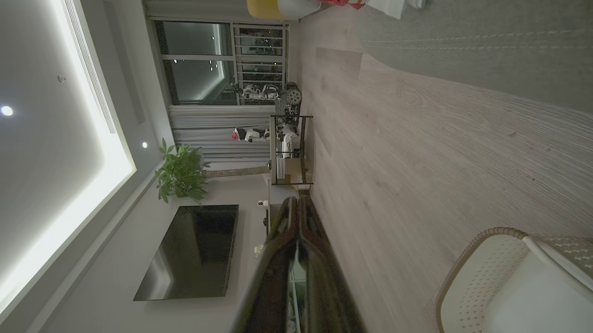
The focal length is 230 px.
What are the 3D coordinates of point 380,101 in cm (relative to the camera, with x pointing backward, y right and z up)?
(-101.9, 37.2, 29.0)

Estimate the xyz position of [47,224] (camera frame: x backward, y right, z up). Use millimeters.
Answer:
(-2069, -2308, -531)

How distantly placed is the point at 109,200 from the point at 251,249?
1.89 m

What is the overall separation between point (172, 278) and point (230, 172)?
1.57 m

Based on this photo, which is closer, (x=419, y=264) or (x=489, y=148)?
(x=489, y=148)

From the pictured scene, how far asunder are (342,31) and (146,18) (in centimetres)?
302.0

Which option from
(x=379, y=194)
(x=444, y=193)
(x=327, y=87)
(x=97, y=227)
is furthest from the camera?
(x=97, y=227)

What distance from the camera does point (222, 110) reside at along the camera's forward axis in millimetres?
3810

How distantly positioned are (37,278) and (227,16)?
3490mm

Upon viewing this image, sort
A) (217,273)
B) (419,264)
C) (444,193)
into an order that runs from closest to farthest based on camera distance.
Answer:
(444,193) → (419,264) → (217,273)

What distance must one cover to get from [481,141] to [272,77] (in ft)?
12.21

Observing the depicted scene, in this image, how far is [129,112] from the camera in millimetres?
3207

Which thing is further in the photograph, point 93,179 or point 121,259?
point 93,179

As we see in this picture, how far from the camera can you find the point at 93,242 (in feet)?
8.26

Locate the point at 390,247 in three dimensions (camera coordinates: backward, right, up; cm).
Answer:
(-98.0, 39.8, -34.1)

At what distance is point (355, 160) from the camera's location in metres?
1.35

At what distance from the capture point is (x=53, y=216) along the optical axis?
2.15m

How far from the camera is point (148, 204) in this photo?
3.12m

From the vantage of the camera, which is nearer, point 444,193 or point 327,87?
point 444,193

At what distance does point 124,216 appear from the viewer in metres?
2.87

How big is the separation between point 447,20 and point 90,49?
11.278 feet

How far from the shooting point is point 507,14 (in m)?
0.16

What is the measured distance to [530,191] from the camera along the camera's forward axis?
432 mm
